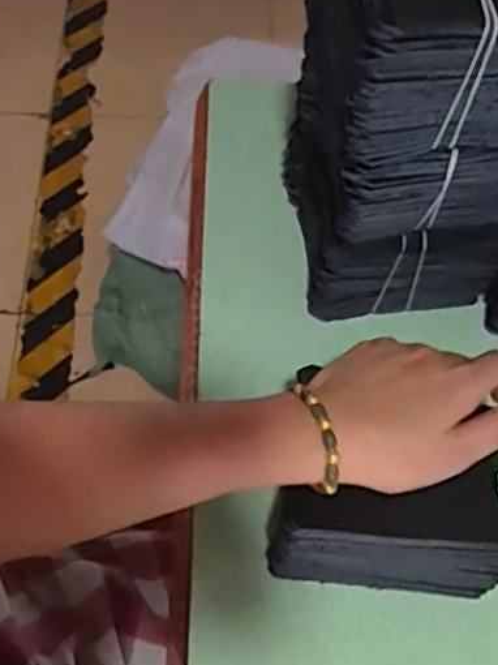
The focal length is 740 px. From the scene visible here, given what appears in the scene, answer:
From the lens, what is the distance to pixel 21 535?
1.171 ft

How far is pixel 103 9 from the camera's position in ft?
5.707

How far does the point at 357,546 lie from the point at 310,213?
0.843 feet

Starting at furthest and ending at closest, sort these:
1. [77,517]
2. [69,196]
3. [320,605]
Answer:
[69,196] → [320,605] → [77,517]

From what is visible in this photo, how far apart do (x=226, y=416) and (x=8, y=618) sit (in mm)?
189

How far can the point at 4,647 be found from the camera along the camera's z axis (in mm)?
425

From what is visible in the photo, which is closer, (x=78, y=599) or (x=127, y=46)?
(x=78, y=599)

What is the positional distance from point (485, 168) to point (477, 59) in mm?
89

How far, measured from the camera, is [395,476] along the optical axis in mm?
371

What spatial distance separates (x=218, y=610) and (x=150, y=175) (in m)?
0.816

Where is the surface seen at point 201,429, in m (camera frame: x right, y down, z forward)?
(-0.023, 0.046, 0.361)

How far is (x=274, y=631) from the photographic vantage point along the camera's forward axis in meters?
0.439

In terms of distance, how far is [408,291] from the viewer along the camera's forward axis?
0.516 m

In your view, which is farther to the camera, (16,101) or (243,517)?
(16,101)

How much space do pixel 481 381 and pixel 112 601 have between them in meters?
0.273

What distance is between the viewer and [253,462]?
360mm

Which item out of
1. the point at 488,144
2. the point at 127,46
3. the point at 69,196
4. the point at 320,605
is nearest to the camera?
the point at 488,144

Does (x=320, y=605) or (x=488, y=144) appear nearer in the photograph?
(x=488, y=144)

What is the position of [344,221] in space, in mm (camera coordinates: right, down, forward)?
(57, -67, 439)

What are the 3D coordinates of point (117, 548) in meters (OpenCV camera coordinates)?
(-0.093, 0.150, 0.535)

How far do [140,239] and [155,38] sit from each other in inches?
29.53

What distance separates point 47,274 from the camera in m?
1.383

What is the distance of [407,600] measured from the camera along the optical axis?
0.454 m
